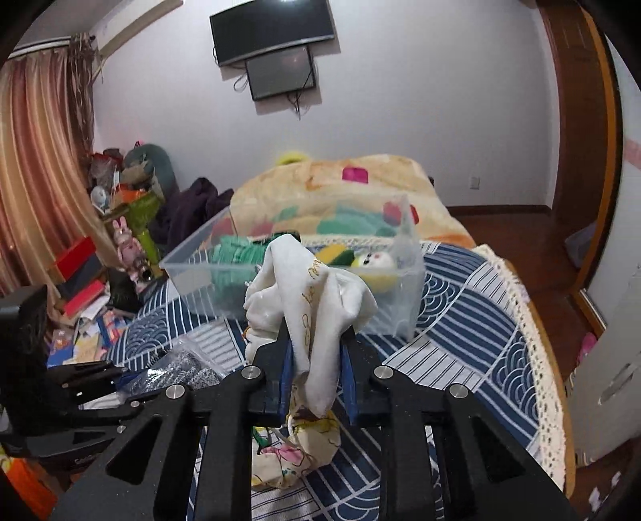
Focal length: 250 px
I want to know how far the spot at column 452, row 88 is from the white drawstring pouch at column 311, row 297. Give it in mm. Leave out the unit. 1717
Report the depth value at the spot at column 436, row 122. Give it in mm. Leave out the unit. 1232
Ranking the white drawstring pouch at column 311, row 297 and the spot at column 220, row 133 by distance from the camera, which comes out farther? spot at column 220, row 133
